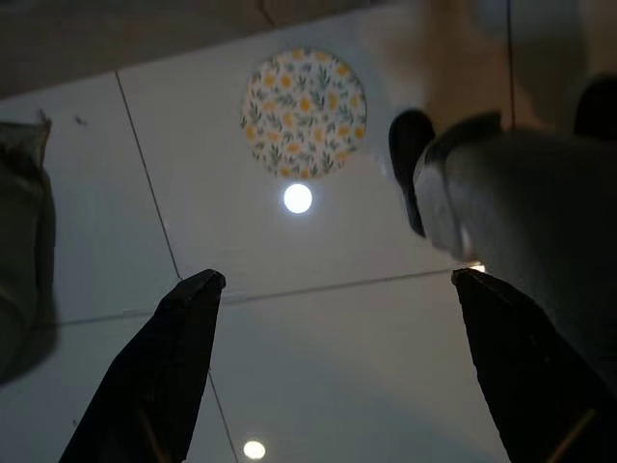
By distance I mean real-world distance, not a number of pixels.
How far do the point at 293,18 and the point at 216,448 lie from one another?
81.3cm

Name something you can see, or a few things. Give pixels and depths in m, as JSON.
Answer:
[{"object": "flowered plate", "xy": [303, 114], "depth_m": 0.614}]

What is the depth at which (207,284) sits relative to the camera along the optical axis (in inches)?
3.77

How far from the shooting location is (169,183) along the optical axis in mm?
664

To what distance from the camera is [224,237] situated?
681 mm

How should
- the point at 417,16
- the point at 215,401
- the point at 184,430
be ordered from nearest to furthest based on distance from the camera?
the point at 184,430, the point at 417,16, the point at 215,401

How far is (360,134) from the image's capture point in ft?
2.02

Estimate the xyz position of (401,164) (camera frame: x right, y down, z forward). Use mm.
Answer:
(137, -98, 603)

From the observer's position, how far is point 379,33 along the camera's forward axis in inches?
22.47

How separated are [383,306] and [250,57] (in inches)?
18.26

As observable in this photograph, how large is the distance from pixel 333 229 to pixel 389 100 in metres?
0.22

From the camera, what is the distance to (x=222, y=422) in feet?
2.59

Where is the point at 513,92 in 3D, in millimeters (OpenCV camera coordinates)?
(297, -201, 578)

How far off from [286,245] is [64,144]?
0.41 metres

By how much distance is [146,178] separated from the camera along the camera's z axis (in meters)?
0.67

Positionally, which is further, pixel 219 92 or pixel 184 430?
pixel 219 92

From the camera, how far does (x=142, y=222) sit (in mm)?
688
